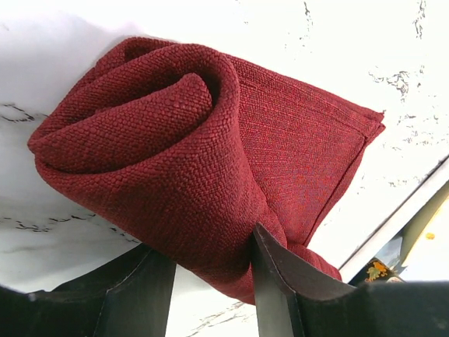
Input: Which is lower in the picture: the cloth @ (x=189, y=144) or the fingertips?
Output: the fingertips
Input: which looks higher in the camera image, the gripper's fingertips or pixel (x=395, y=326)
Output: the gripper's fingertips
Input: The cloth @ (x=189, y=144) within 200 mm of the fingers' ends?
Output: yes
